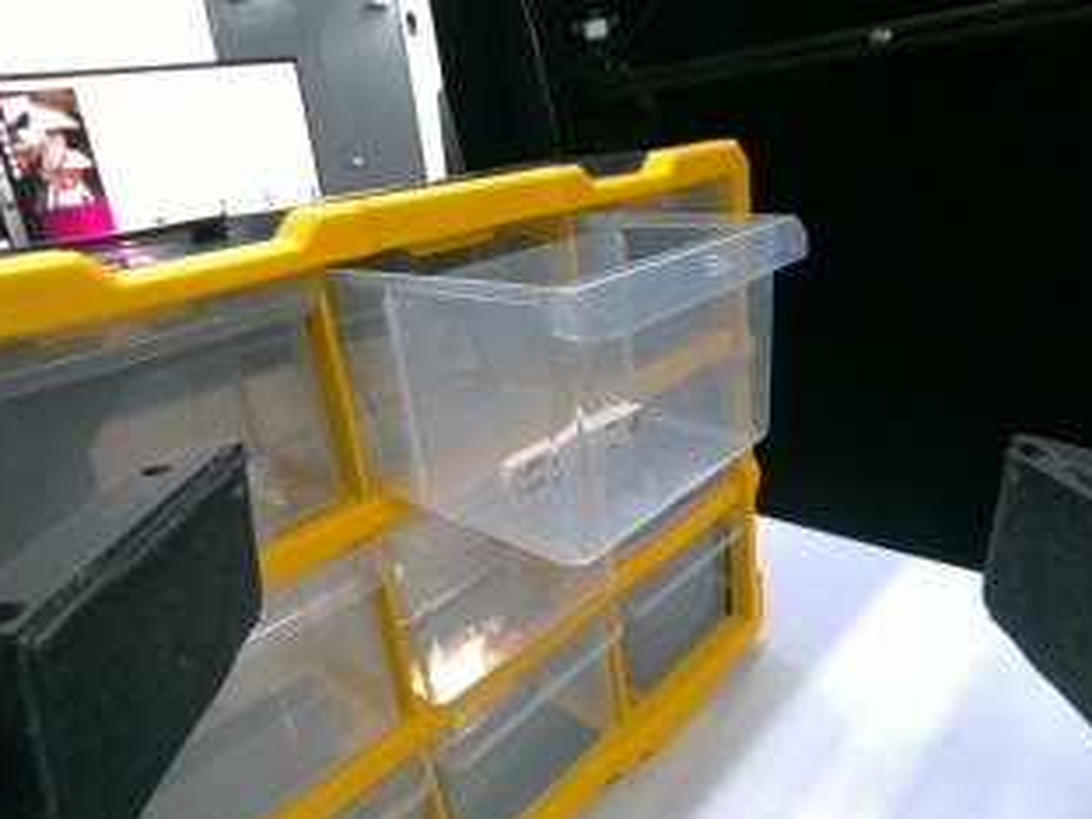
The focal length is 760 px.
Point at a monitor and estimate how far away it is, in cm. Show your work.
Pixel: (141, 148)
Edges: (145, 67), (153, 227)
Size in pixels = √((153 - 145)² + (227 - 67)²) = 160 px
Actual size ≈ 30.9 cm
Distance = focal length · actual size / size in pixels = 760 · 30.9 / 160 = 146.8 cm
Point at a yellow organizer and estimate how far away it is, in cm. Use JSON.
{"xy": [1, 376], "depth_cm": 18.0}
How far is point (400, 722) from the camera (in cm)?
29.6
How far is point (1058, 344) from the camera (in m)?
1.103
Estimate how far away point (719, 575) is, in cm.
47.2
